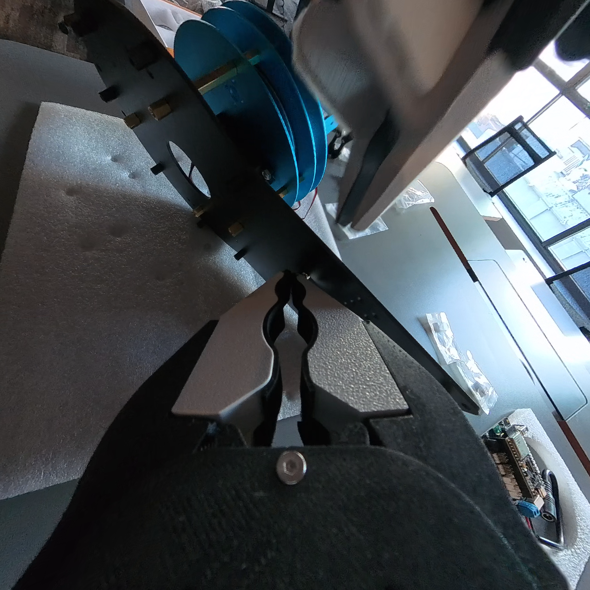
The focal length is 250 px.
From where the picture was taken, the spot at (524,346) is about 38 cm away.
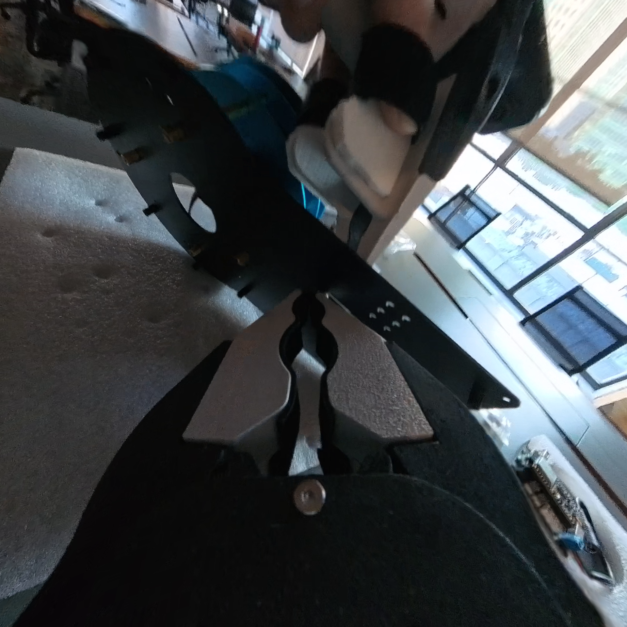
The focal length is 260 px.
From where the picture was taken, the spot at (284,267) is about 16 cm away.
